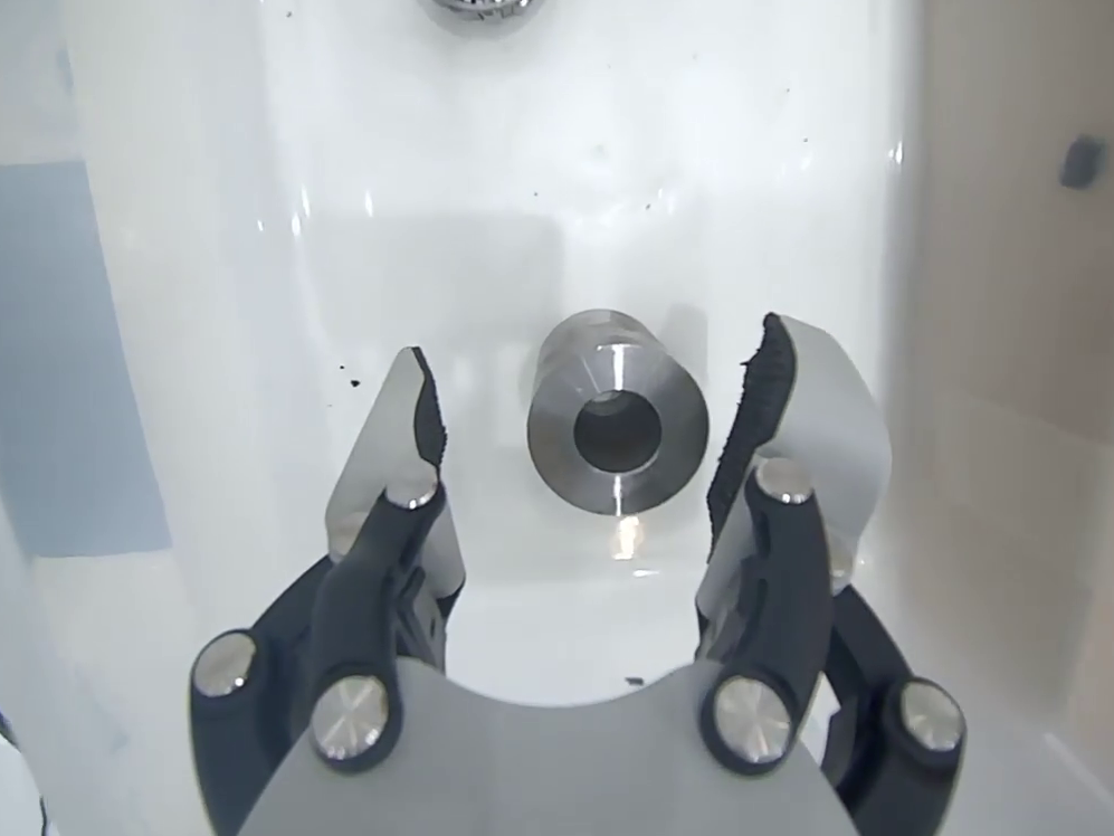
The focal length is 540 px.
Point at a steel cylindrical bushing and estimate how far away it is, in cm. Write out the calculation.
Pixel: (616, 424)
Edges: (533, 400), (707, 430)
Apparent size = √((707 - 533)² + (430 - 400)²) = 177 px
Actual size ≈ 3.7 cm
Depth = focal length · actual size / apparent size = 540 · 3.7 / 177 = 11.3 cm
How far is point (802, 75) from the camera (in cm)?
14.0
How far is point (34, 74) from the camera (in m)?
0.135
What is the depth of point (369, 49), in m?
0.137
